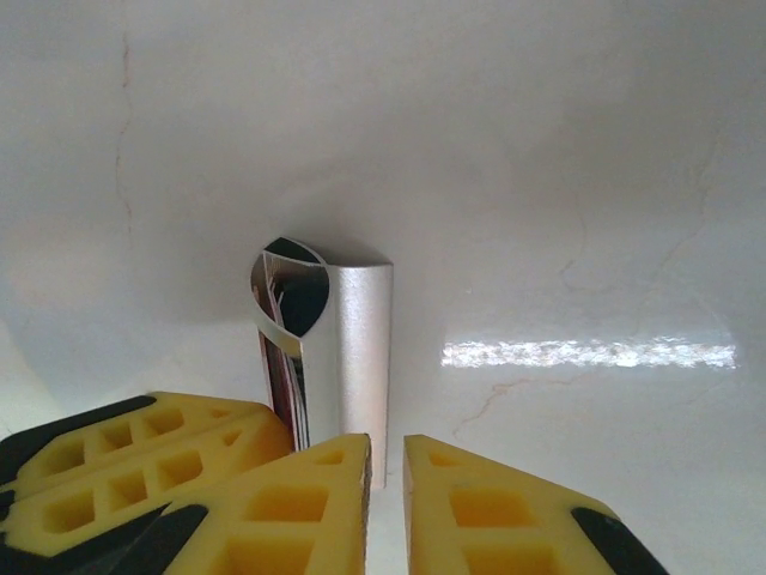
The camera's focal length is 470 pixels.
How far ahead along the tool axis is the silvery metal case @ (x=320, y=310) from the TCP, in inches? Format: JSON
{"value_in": 1.8}
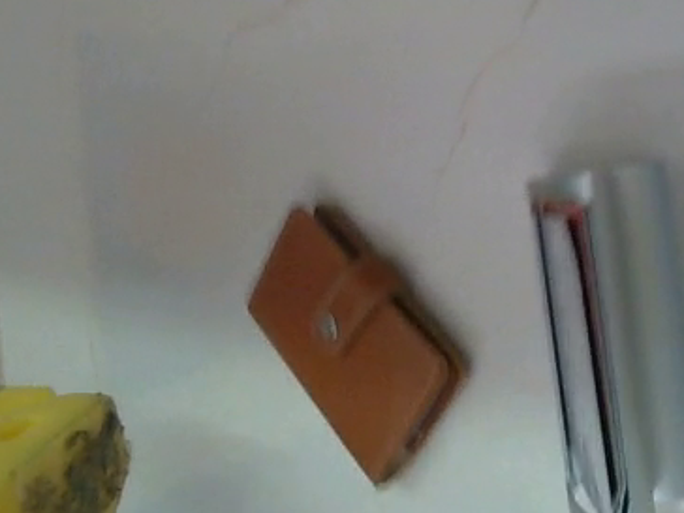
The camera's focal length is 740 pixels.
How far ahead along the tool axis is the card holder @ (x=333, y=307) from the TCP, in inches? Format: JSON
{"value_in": 7.1}
